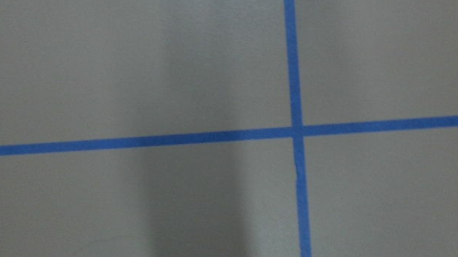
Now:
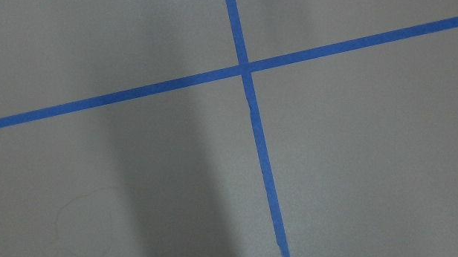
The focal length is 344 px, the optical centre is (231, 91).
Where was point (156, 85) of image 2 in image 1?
[200, 135]
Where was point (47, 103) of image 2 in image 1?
[83, 136]
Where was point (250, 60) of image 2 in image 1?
[304, 123]
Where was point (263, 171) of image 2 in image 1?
[302, 246]
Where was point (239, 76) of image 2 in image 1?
[290, 138]
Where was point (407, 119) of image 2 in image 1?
out of view
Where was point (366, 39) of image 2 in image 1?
[431, 120]
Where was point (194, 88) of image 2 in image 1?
[240, 144]
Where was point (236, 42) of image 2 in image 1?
[292, 102]
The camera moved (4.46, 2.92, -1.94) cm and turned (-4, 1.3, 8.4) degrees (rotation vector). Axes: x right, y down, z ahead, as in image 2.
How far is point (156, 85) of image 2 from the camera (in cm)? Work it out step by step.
Same point in image 1: (200, 135)
Lens distortion: small
With the camera's turn undone = (200, 135) rotated by (4, -1.3, -8.4) degrees = (197, 116)
Parallax in x = 197 - 156 = 41 px
Pixels from centre = 197 - 231 = -34 px
Depth = (focal length × move right - pixels from centre × move ahead) / parallax = (344 × 4.46 - (-34) × (-1.94)) / 41 = (1534.24 - 65.96) / 41 = 1468.28 / 41 = 35.8 cm
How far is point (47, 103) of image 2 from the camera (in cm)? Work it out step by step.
Same point in image 1: (83, 136)
Lens distortion: small
With the camera's turn undone = (83, 136) rotated by (4, -1.3, -8.4) degrees = (81, 134)
Parallax in x = 81 - 47 = 34 px
Pixels from centre = 81 - 231 = -150 px
Depth = (focal length × move right - pixels from centre × move ahead) / parallax = (344 × 4.46 - (-150) × (-1.94)) / 34 = (1534.24 - 291) / 34 = 1243.24 / 34 = 36.6 cm
